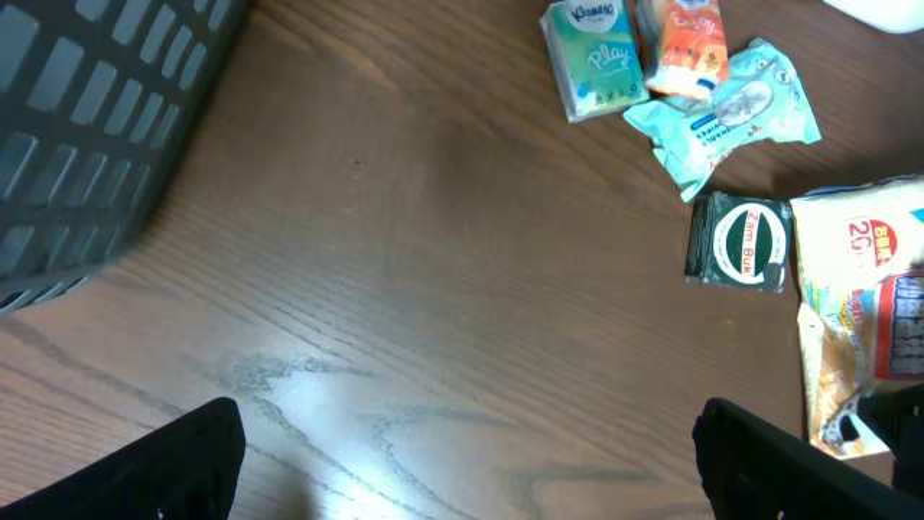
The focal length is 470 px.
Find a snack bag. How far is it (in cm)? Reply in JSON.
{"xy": [858, 223], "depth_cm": 33.5}
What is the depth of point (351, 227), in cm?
31.3
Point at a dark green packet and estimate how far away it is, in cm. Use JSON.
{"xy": [742, 224], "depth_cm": 32.2}
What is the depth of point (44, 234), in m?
0.193
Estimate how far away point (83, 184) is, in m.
0.202
